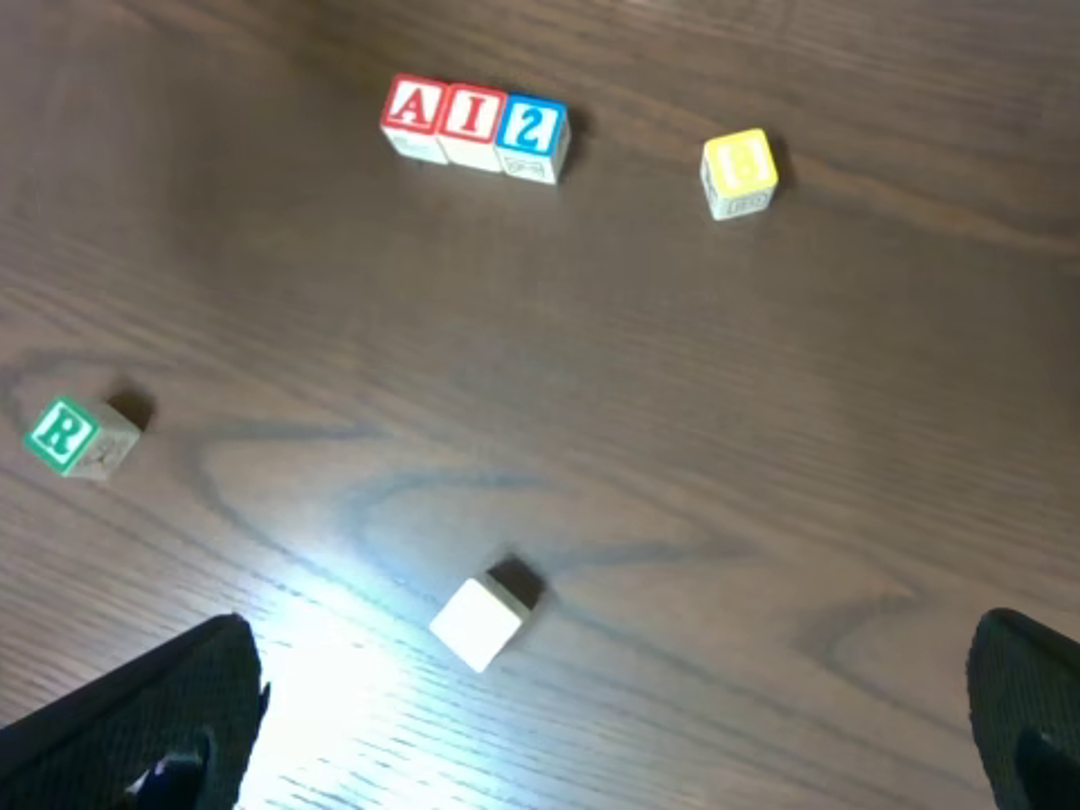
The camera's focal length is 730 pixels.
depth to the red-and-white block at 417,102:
0.37 m
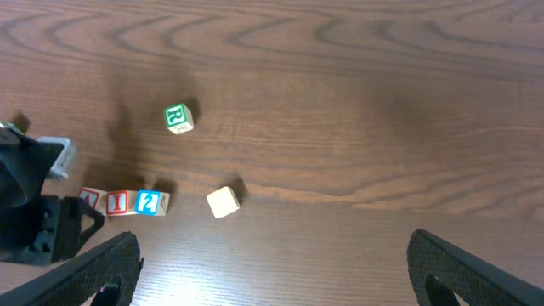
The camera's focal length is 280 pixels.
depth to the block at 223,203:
0.35 m
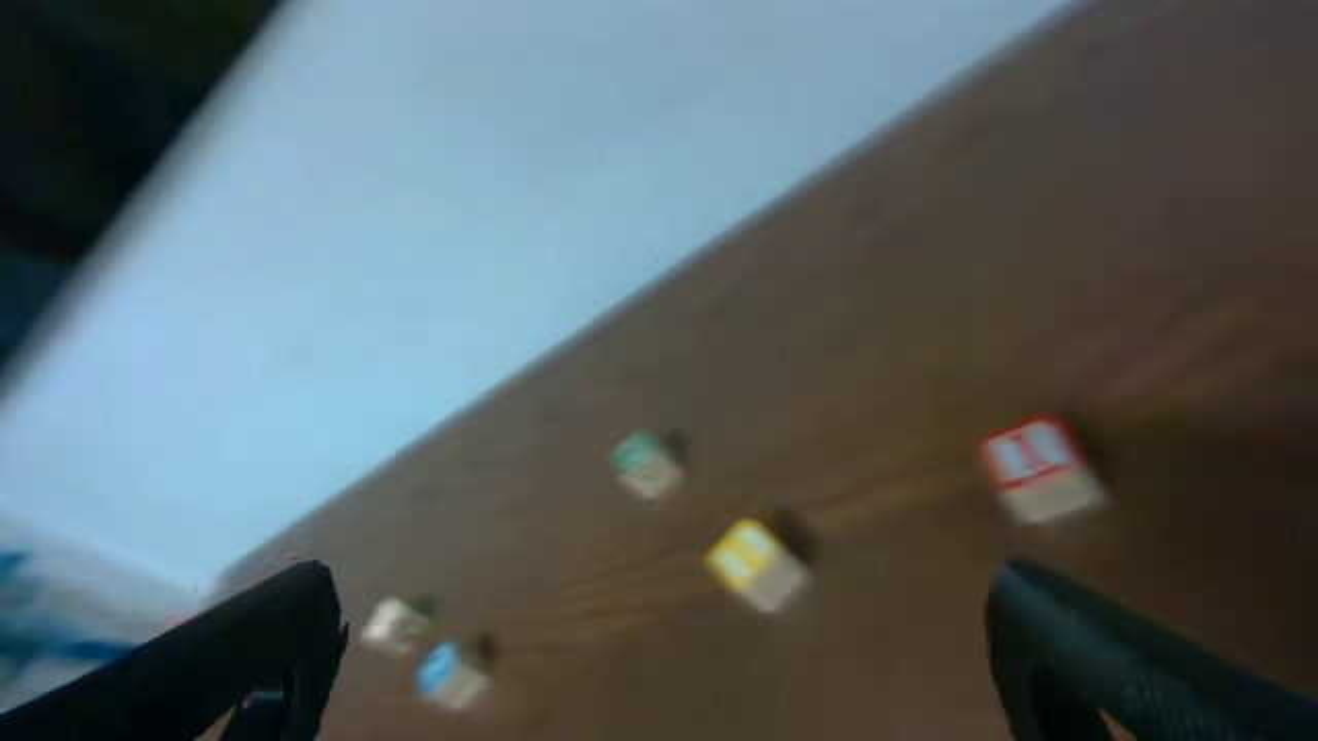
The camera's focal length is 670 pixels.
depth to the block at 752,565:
0.33 m
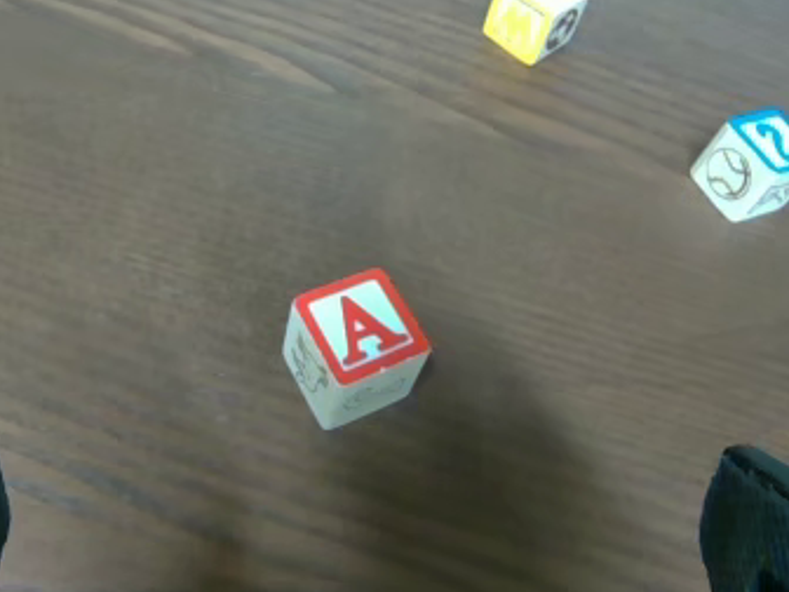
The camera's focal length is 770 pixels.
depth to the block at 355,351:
0.20 m
